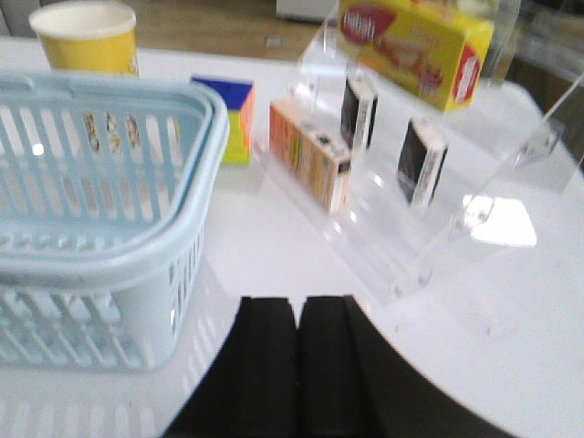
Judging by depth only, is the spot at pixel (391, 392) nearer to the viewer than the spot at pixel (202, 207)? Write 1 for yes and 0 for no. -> 1
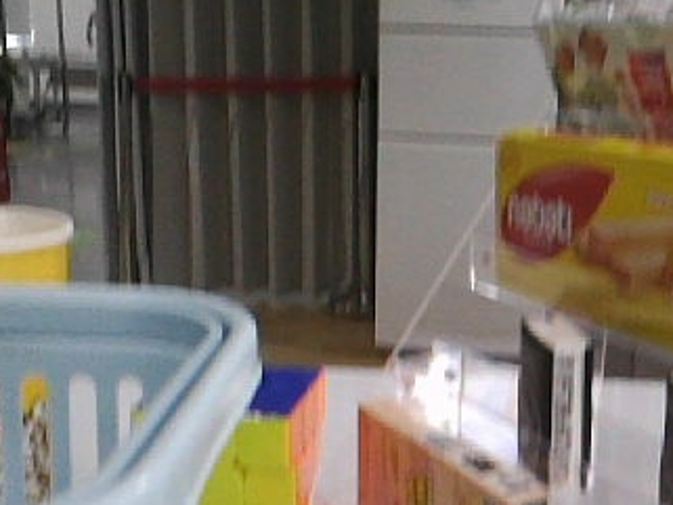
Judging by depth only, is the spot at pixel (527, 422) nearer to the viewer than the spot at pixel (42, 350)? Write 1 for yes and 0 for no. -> 0
